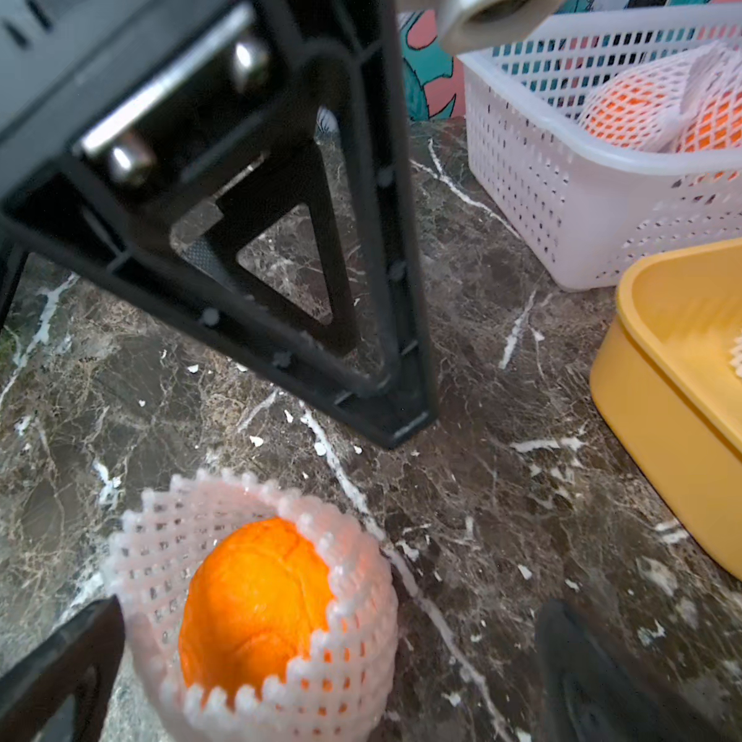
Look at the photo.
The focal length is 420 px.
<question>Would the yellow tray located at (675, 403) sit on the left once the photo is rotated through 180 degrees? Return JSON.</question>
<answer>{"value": "yes"}</answer>
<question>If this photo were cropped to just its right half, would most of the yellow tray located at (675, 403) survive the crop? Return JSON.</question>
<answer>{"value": "yes"}</answer>
